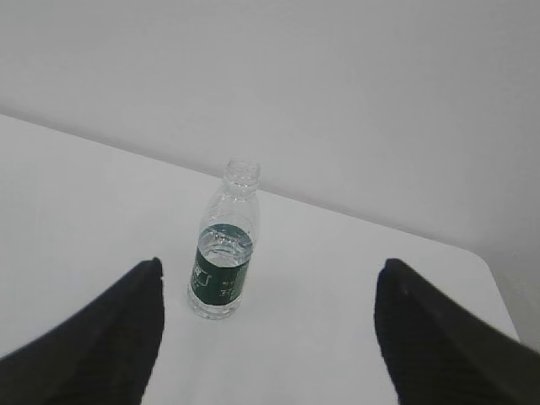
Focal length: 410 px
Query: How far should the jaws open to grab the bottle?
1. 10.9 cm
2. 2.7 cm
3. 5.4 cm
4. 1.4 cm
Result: 3
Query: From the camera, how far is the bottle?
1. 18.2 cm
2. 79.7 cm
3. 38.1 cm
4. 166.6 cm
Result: 3
